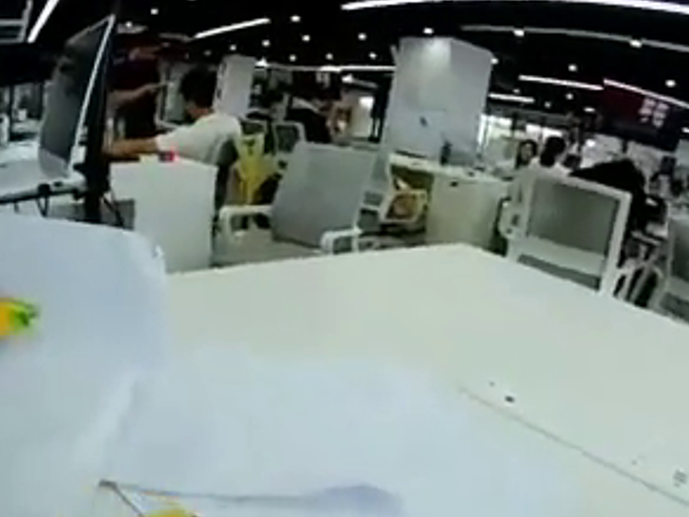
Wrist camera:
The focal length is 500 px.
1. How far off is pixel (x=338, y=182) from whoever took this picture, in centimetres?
Its depth is about 227.3 cm.
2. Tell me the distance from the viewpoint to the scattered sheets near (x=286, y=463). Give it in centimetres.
I'd say 36.1 cm.
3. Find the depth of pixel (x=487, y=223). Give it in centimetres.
Estimated at 395.4 cm.
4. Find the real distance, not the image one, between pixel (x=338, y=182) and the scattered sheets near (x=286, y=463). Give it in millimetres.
Around 1977 mm, point to point.
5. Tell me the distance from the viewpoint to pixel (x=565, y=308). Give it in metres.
It's roughly 0.830 m from the lens.
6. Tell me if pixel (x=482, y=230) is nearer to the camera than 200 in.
Yes
